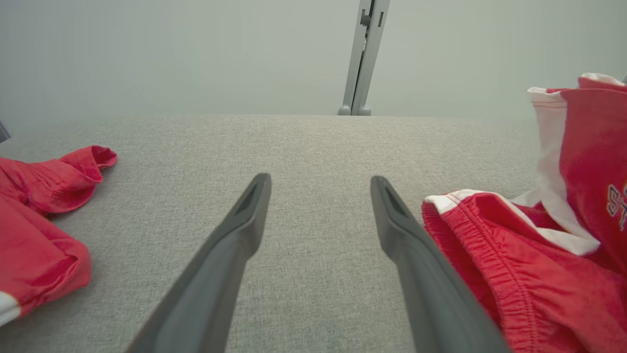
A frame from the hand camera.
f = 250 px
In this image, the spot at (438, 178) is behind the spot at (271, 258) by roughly 9.6 cm.
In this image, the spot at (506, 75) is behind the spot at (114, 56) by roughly 19.3 cm.
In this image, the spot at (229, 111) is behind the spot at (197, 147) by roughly 42.4 cm.
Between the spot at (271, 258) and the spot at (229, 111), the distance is 62.0 cm.
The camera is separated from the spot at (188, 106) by 68.7 cm.
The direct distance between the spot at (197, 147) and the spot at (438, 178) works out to 28.4 cm.
